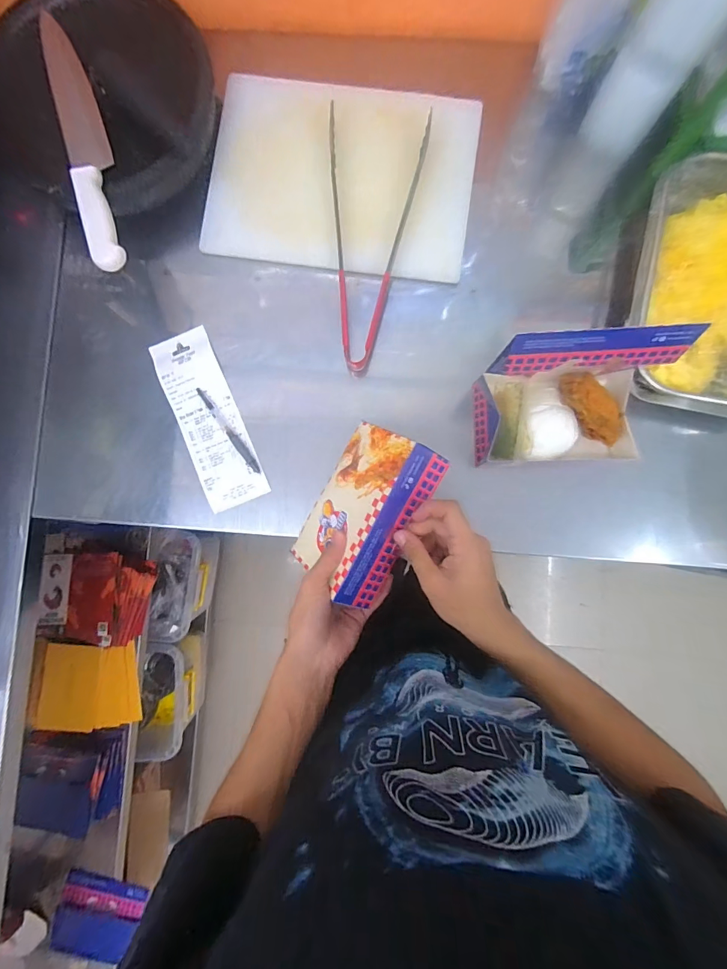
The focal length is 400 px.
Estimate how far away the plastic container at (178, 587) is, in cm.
101.8
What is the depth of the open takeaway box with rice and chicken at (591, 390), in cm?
44.9
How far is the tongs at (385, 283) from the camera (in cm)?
51.4
